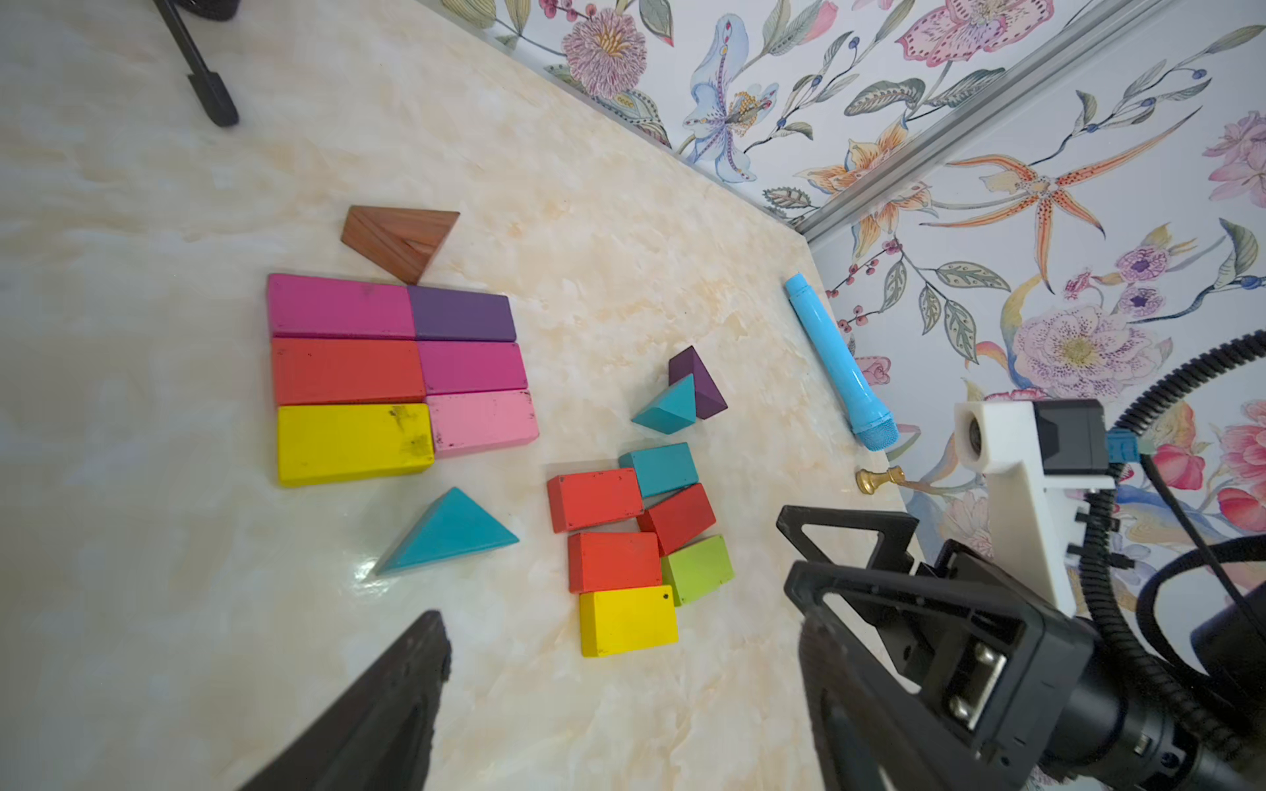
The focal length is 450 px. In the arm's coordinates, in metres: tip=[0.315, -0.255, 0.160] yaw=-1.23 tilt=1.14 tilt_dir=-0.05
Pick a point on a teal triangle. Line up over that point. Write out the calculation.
Teal triangle: pixel (455, 531)
Spot straight below the gripper: (412, 652)
Gap right in the picture ≈ -0.001 m
Gap up in the picture ≈ 0.043 m
Picture right, in the arm's axes = (cos(yaw), sin(yaw)) = (cos(-1.23), sin(-1.23)) = (0.334, -0.942)
Picture up, in the arm's axes = (-sin(yaw), cos(yaw)) = (0.942, 0.334)
Move = gap right × picture right + gap up × picture up = -0.001 × (0.334, -0.942) + 0.043 × (0.942, 0.334) = (0.040, 0.015) m
Goal = tip + move = (0.315, -0.255) + (0.040, 0.015) = (0.355, -0.240) m
Distance to move = √(0.040² + 0.015²) = 0.043 m
Lined up before moving (within 0.02 m)? 0.043 ≥ 0.02, so no
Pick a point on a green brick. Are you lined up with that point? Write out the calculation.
Green brick: pixel (696, 567)
Spot straight below the gripper: (412, 652)
Gap right in the picture ≈ 0.169 m
Gap up in the picture ≈ 0.047 m
Picture right, in the arm's axes = (cos(yaw), sin(yaw)) = (cos(-1.23), sin(-1.23)) = (0.334, -0.942)
Picture up, in the arm's axes = (-sin(yaw), cos(yaw)) = (0.942, 0.334)
Move = gap right × picture right + gap up × picture up = 0.169 × (0.334, -0.942) + 0.047 × (0.942, 0.334) = (0.101, -0.144) m
Goal = tip + move = (0.315, -0.255) + (0.101, -0.144) = (0.416, -0.399) m
Distance to move = √(0.101² + (-0.144)²) = 0.176 m
Lined up (within 0.02 m)? 0.176 ≥ 0.02, so no
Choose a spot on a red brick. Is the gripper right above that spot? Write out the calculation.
Red brick: pixel (613, 561)
Spot straight below the gripper: (412, 652)
Gap right in the picture ≈ 0.099 m
Gap up in the picture ≈ 0.043 m
Picture right, in the arm's axes = (cos(yaw), sin(yaw)) = (cos(-1.23), sin(-1.23)) = (0.334, -0.942)
Picture up, in the arm's axes = (-sin(yaw), cos(yaw)) = (0.942, 0.334)
Move = gap right × picture right + gap up × picture up = 0.099 × (0.334, -0.942) + 0.043 × (0.942, 0.334) = (0.074, -0.079) m
Goal = tip + move = (0.315, -0.255) + (0.074, -0.079) = (0.389, -0.334) m
Distance to move = √(0.074² + (-0.079)²) = 0.108 m
Lined up (within 0.02 m)? 0.108 ≥ 0.02, so no
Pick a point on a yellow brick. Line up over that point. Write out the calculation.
Yellow brick: pixel (345, 440)
Spot straight below the gripper: (412, 652)
Gap right in the picture ≈ -0.050 m
Gap up in the picture ≈ 0.075 m
Picture right, in the arm's axes = (cos(yaw), sin(yaw)) = (cos(-1.23), sin(-1.23)) = (0.334, -0.942)
Picture up, in the arm's axes = (-sin(yaw), cos(yaw)) = (0.942, 0.334)
Move = gap right × picture right + gap up × picture up = -0.050 × (0.334, -0.942) + 0.075 × (0.942, 0.334) = (0.054, 0.072) m
Goal = tip + move = (0.315, -0.255) + (0.054, 0.072) = (0.369, -0.183) m
Distance to move = √(0.054² + 0.072²) = 0.090 m
Lined up before moving (within 0.02 m)? 0.090 ≥ 0.02, so no
